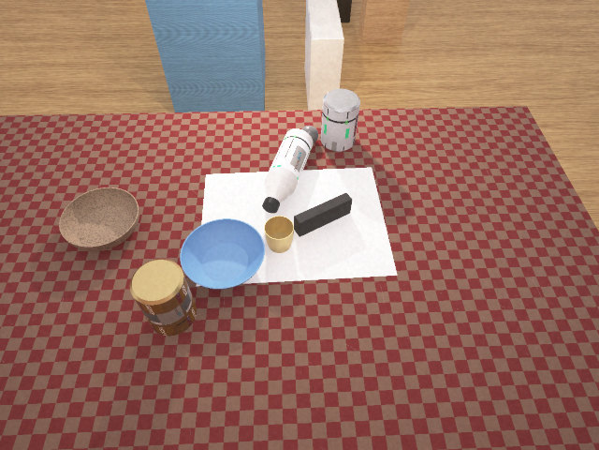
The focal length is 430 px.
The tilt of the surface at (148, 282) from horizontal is 0 degrees.
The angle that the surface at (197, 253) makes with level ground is 40 degrees.
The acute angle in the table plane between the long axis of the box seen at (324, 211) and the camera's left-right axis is 31 degrees.
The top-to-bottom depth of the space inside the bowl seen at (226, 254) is 0.03m.
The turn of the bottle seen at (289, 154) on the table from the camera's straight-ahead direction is 16 degrees.
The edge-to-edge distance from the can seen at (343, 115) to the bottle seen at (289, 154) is 0.03m.
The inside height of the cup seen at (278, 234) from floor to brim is 0.04m.
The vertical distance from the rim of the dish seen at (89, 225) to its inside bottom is 0.03m.
